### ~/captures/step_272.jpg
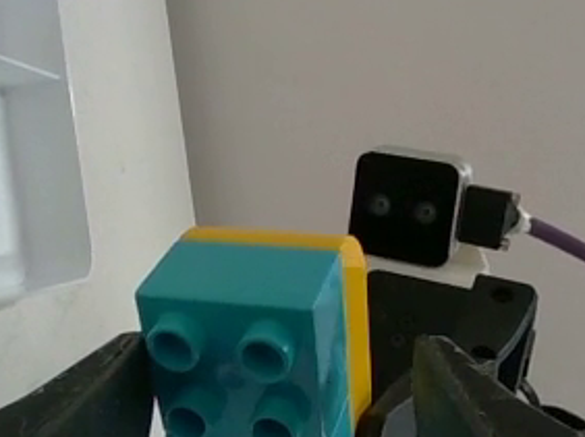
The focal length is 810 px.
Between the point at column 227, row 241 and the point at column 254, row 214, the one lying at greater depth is the point at column 254, row 214.
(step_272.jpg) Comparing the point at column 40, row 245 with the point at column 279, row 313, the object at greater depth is the point at column 40, row 245.
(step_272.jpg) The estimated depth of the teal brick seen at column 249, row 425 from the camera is 5 in.
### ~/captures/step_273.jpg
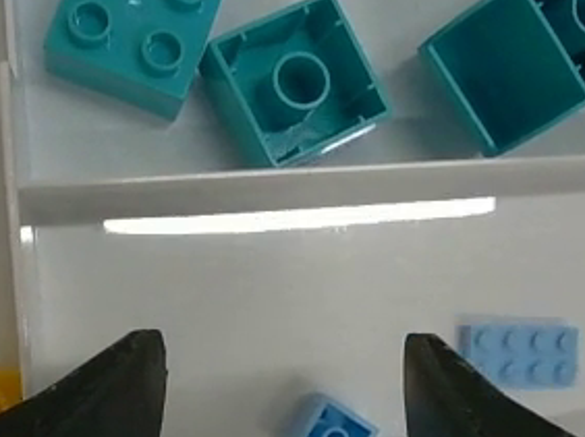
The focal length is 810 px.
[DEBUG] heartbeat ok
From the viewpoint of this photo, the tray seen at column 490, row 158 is 7 in away.
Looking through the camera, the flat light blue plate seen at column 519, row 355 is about 8 in away.
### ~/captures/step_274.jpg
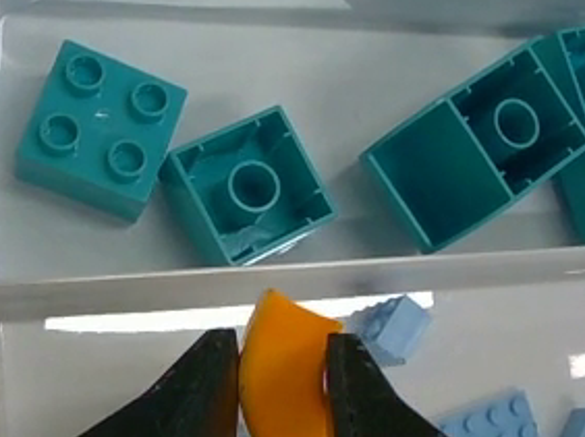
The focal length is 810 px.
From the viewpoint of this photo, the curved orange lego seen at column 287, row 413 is 6 in away.
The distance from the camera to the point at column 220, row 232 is 8 in.
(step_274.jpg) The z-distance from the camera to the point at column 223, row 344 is 5 in.
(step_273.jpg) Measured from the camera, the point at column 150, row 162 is 8 in away.
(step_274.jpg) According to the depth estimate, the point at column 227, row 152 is 8 in from the camera.
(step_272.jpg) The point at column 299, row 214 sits 31 in from the camera.
